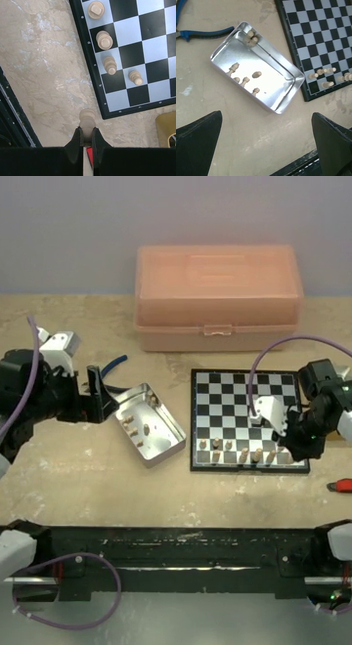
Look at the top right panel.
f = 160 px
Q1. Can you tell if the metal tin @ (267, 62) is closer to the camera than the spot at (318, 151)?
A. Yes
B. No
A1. B

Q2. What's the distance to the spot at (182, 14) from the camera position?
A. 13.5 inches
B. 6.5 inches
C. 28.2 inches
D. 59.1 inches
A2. A

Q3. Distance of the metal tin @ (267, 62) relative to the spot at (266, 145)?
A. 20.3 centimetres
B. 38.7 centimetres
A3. A

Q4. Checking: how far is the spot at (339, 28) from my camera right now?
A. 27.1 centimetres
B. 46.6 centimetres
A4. B

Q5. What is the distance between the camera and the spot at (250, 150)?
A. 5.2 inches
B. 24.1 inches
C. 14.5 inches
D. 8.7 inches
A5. C

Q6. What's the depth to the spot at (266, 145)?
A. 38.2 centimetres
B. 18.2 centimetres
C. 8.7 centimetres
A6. A

